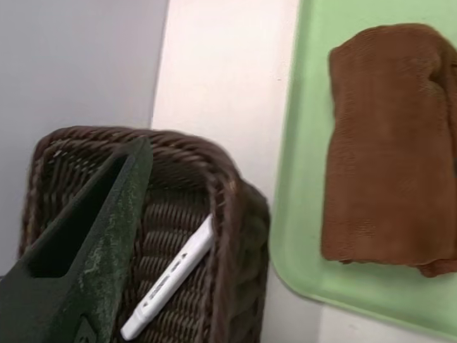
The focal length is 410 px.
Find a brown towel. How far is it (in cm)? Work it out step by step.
Pixel: (399, 220)
Edge pixels: (396, 264), (406, 24)
Size in the image = sqrt((406 - 396)**2 + (264 - 24)**2) = 240 px
Actual size ~ 12.1 cm
Distance from the camera = focal length * actual size / size in the image = 410 * 12.1 / 240 = 20.7 cm
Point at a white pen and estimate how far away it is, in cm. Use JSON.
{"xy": [191, 253], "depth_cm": 31.3}
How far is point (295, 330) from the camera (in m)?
0.290
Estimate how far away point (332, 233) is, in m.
0.224
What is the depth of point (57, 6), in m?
0.313
